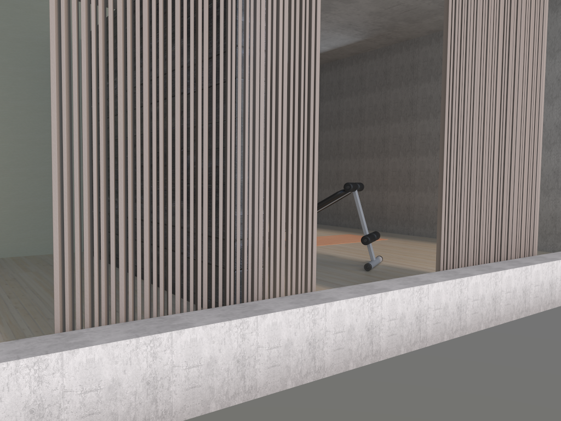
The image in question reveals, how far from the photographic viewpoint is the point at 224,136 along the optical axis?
2603mm

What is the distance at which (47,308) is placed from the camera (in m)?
2.81

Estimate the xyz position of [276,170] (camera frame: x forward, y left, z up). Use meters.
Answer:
(2.07, 0.02, 0.17)

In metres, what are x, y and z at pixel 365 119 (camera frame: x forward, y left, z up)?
(7.59, -1.33, 1.42)

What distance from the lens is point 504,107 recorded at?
121 inches

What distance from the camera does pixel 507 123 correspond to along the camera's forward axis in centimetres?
309

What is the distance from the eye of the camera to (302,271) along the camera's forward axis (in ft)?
7.12

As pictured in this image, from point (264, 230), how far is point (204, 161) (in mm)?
409

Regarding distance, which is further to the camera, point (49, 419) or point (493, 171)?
point (493, 171)

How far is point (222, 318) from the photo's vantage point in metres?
1.74

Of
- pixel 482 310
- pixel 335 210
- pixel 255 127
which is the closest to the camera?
pixel 255 127

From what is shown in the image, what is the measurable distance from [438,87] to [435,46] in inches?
22.2

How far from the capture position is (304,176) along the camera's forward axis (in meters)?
2.14

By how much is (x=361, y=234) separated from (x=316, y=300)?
5.09 m

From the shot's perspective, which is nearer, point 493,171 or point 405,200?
point 493,171

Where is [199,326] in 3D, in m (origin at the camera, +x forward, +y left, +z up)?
(1.64, 0.27, -0.39)

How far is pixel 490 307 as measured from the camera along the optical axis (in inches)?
107

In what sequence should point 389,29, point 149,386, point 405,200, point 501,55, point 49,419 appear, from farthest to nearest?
point 405,200, point 389,29, point 501,55, point 149,386, point 49,419

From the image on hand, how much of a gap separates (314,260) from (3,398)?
1.30m

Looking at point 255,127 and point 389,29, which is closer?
point 255,127

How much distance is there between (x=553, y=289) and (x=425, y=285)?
1.33m

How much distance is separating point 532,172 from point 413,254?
194 centimetres

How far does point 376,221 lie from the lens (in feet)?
24.5
